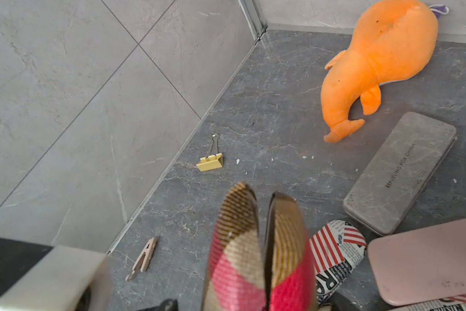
Which way, left or right, should the robot turn its wrist to bring the grey-brown case near column 379, row 200 to the middle of the picture?
Right.

Sweeping your eyes across from the left edge, would the pink case near column 459, row 257 be seen before or after the midpoint?
After.

